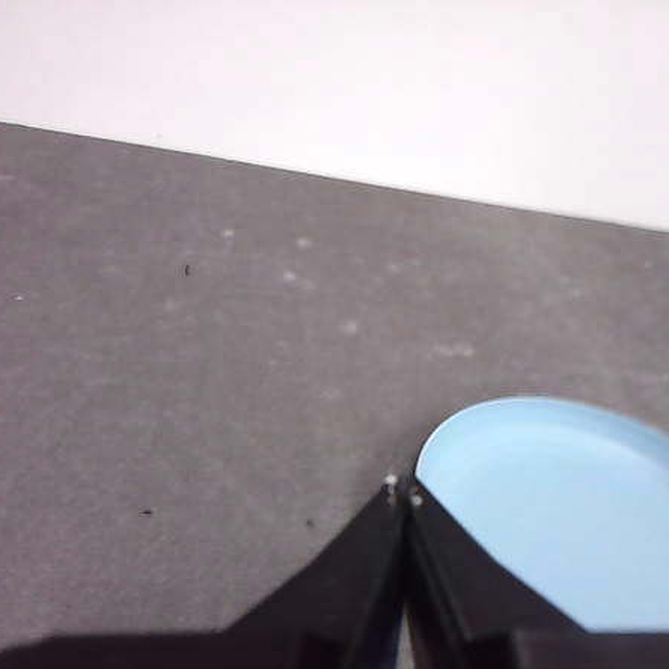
Am I supposed to move up or down in my camera frame to point at the plate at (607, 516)?

down

What is the remaining forward travel for the fingers to reach the plate, in cm? No need to be exact.

20

How far apart sideways are the gripper tips and the plate, and in what direction, in cm? No need to be exact.

right by 11

